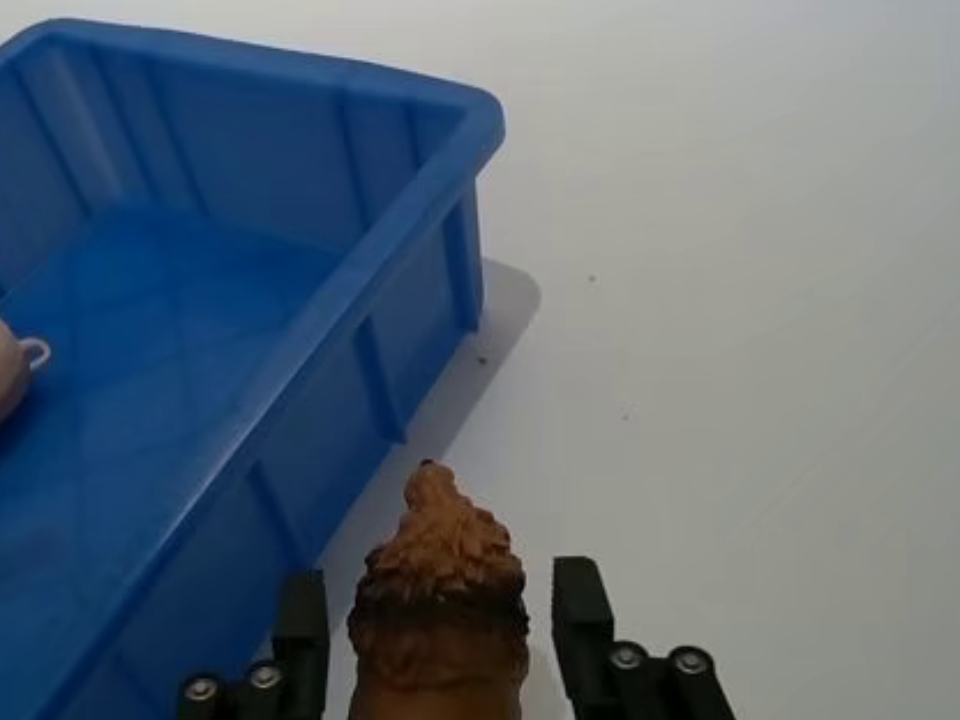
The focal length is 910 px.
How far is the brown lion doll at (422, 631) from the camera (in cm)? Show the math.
Actual size ~ 3.2 cm
Edge pixels: (349, 628), (524, 636)
Size in pixels = sqrt((524 - 349)**2 + (636 - 628)**2) = 175 px
Depth = focal length * actual size / size in pixels = 910 * 3.2 / 175 = 16.6 cm
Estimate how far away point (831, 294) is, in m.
0.277
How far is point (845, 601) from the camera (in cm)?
21.4
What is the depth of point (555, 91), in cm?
36.6
